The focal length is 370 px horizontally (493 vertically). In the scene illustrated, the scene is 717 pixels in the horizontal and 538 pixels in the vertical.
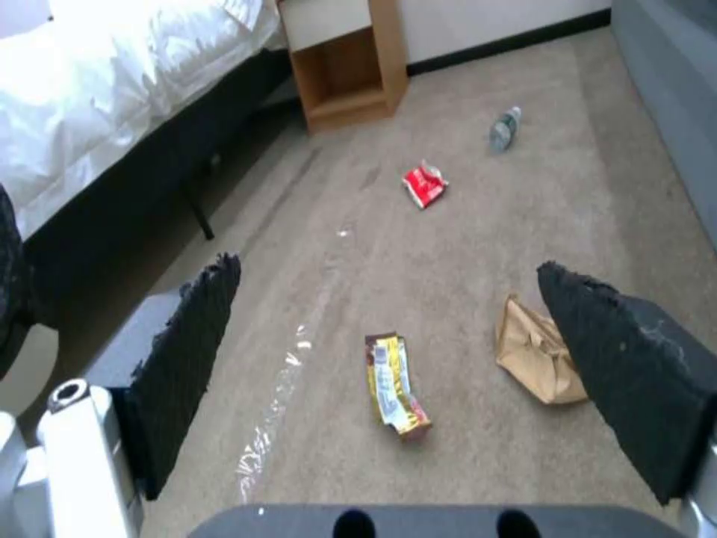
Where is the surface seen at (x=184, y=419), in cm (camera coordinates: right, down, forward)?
(-4.2, 2.7, 8.8)

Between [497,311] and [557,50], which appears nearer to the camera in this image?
[497,311]

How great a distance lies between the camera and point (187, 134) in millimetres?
1173

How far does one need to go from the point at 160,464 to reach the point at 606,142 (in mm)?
1139

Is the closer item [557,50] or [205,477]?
[205,477]

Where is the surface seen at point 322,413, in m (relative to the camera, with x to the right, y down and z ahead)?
(-0.066, 0.195, 0.653)

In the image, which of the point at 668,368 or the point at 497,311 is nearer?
the point at 668,368

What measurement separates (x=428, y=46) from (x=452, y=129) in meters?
0.627

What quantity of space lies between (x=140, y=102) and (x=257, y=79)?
0.624 m

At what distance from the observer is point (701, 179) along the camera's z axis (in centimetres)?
65.0

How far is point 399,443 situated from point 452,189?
60.8cm

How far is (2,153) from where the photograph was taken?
70.9 centimetres

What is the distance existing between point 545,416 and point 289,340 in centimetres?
51.2

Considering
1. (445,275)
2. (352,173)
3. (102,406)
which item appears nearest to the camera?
(102,406)

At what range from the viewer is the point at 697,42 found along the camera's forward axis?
0.617 m

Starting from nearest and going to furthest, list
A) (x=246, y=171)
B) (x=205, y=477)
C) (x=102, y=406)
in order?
1. (x=102, y=406)
2. (x=205, y=477)
3. (x=246, y=171)

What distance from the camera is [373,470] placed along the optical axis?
556 millimetres

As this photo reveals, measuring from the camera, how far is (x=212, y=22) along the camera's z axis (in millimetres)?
1220

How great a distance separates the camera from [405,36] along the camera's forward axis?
1728 mm

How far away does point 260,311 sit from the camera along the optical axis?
911 mm

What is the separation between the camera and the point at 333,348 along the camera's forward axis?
29.49 inches

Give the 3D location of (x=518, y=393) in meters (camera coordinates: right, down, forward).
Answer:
(0.250, 0.146, 0.566)

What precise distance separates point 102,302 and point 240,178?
0.648 meters
